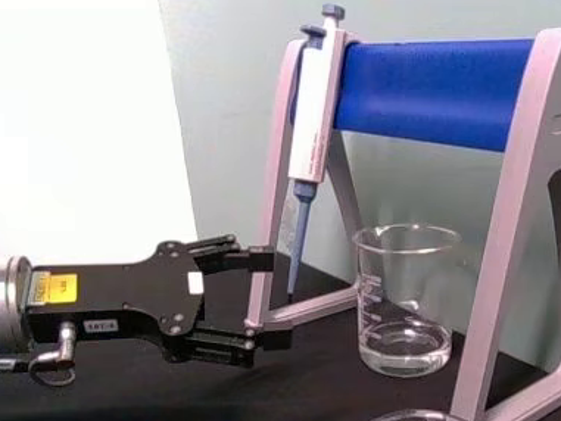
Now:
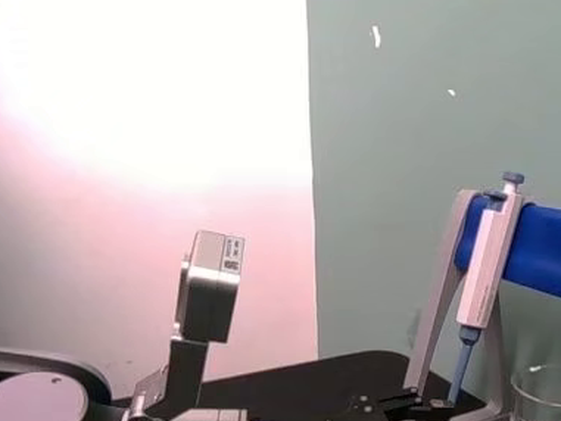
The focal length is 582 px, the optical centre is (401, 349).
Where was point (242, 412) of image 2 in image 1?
[15, 257]
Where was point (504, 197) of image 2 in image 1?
[323, 33]
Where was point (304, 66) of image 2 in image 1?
out of view
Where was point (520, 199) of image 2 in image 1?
[342, 34]
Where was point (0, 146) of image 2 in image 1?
out of view
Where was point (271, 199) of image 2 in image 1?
[124, 95]
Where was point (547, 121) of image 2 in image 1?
out of view
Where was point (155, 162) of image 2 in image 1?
out of view
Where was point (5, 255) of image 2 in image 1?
out of view
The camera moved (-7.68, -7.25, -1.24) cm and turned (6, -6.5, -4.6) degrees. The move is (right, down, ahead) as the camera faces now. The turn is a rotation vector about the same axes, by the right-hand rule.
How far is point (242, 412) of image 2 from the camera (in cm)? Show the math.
Same point in image 1: (15, 257)
Lens distortion: small
With the camera's turn undone = (15, 257) rotated by (-6, 6.5, 4.6) degrees = (113, 297)
Disparity in x = 113 - 242 = -129 px
Pixels from centre = 113 - 401 = -288 px
Depth = (focal length × move right - pixels from centre × move ahead) / disparity = (582 × (-7.68) - (-288) × (-1.24)) / (-129) = (-4469.76 - 357.12) / (-129) = -4826.88 / (-129) = 37.4 cm
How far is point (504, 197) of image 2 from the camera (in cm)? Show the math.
Same point in image 1: (323, 33)
Lens distortion: small
With the camera's turn undone = (323, 33) rotated by (-6, 6.5, 4.6) degrees = (413, 107)
Disparity in x = 413 - 504 = -91 px
Pixels from centre = 413 - 401 = 12 px
Depth = (focal length × move right - pixels from centre × move ahead) / disparity = (582 × (-7.68) - 12 × (-1.24)) / (-91) = (-4469.76 - (-14.88)) / (-91) = -4454.88 / (-91) = 49.0 cm
